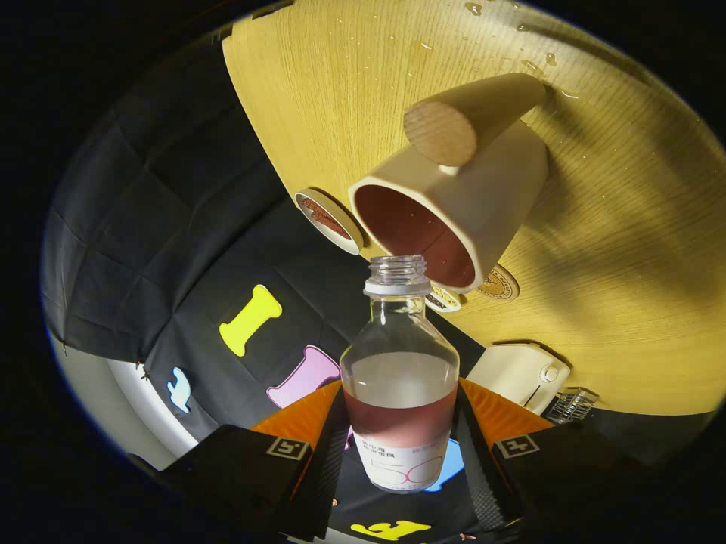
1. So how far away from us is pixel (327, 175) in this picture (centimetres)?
39.4
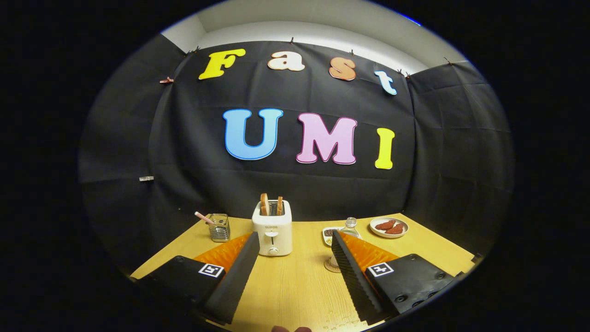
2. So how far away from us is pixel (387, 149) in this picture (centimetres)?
88.8
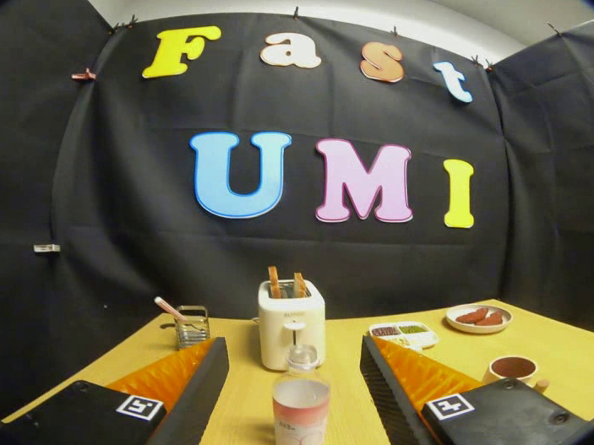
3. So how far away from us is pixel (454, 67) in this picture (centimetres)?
104.8
